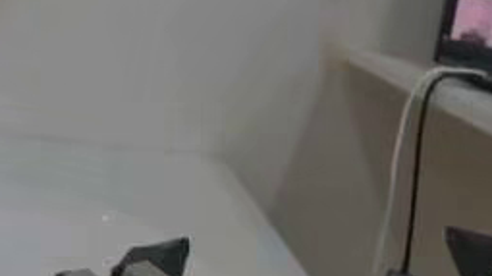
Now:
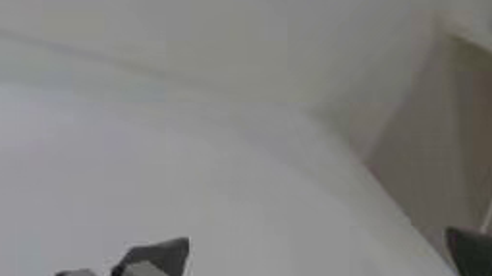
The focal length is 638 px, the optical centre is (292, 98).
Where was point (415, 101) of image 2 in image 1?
[315, 130]
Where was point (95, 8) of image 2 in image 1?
out of view
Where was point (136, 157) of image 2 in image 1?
out of view
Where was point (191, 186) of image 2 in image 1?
[46, 266]
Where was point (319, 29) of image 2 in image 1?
[205, 72]
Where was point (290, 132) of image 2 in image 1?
[180, 182]
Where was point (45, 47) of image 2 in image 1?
out of view
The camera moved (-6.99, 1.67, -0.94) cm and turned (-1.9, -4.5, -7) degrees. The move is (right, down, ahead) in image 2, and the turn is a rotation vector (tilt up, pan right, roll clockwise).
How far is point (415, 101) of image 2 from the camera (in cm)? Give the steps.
In image 1: (315, 130)
Lens distortion: small
Without the rotation = (315, 130) rotated by (1.9, 4.5, 7) degrees = (362, 115)
Parallax in x = 362 − 415 = -53 px
Pixels from centre = 362 − 292 = 70 px
Depth = (focal length × move right − pixels from centre × move ahead) / parallax = (638 × (-6.99) − 70 × (-0.94)) / (-53) = (-4459.62 − (-65.8)) / (-53) = -4393.82 / (-53) = 82.9 cm
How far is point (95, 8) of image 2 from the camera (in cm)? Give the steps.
In image 1: out of view, so can't triangulate
Depth ≈ 67.8 cm
